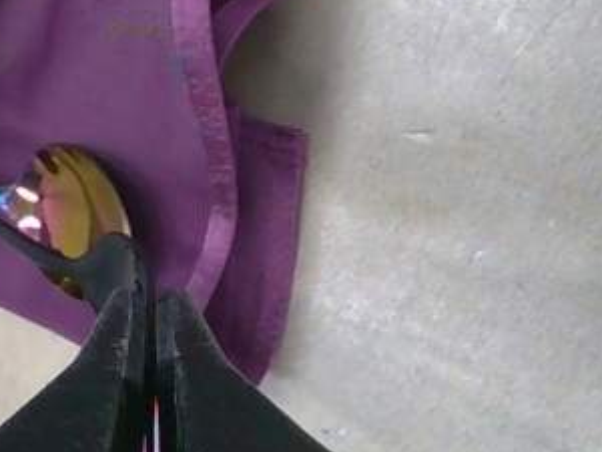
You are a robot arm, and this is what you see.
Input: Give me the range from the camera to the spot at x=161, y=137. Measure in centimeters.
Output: Roughly 21.7 centimeters from the viewpoint.
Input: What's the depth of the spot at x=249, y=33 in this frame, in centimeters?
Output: The spot at x=249, y=33 sits about 21.4 centimeters away.
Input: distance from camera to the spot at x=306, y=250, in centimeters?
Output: About 21.6 centimeters from the camera.
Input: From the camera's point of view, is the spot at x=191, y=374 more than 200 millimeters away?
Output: no
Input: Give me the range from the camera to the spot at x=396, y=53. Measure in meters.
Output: 0.197 meters or so.
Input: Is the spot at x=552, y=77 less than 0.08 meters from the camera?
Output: no
